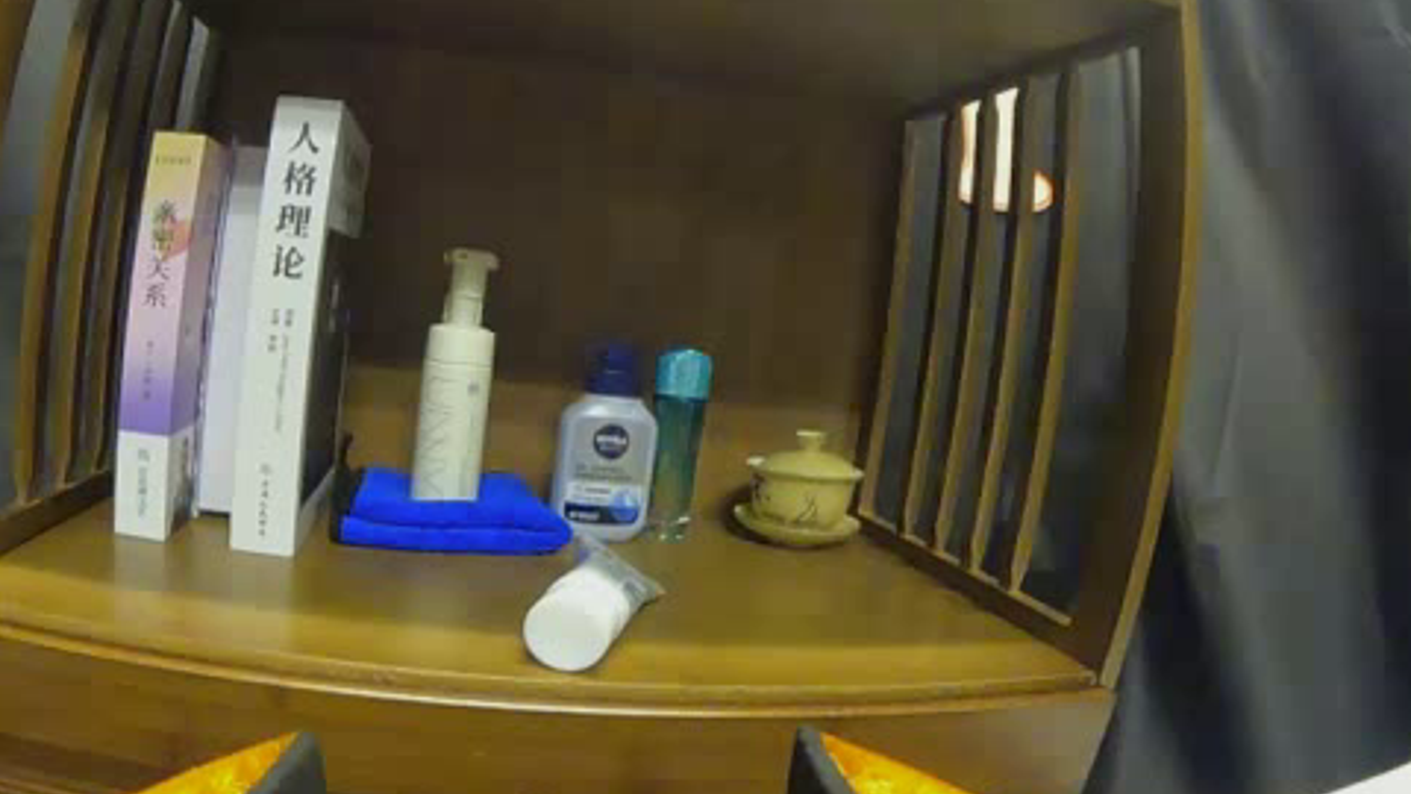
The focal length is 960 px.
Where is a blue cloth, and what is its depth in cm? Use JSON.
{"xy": [504, 519], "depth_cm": 54.7}
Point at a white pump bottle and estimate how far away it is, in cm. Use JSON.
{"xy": [462, 351], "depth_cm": 58.9}
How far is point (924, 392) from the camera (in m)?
0.641
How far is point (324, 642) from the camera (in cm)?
37.0
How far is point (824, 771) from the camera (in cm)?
12.7
